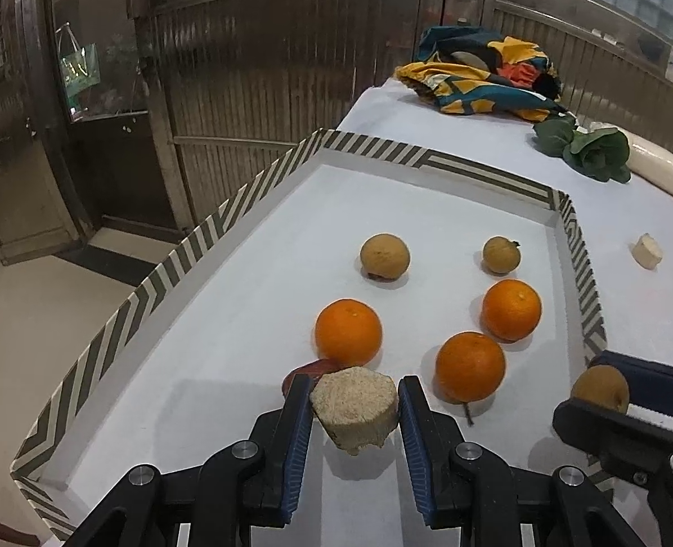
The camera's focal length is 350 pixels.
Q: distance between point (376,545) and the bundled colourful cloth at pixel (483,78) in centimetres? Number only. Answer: 58.2
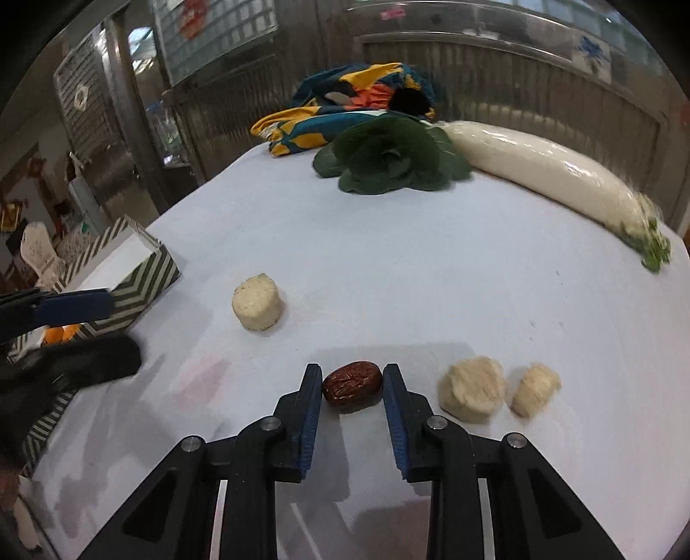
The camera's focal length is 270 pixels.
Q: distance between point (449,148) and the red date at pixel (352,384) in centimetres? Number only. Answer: 26.4
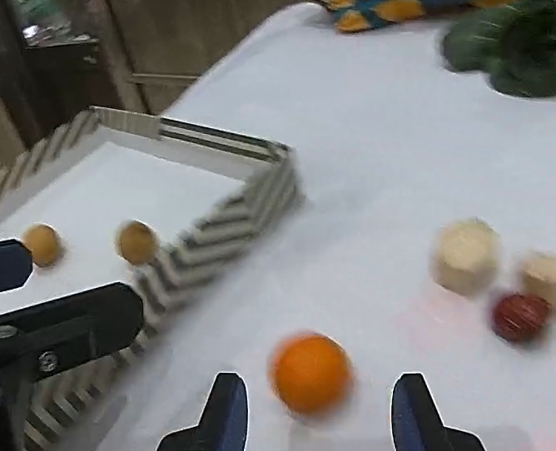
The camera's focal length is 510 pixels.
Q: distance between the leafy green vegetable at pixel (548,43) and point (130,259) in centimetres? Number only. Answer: 34.8
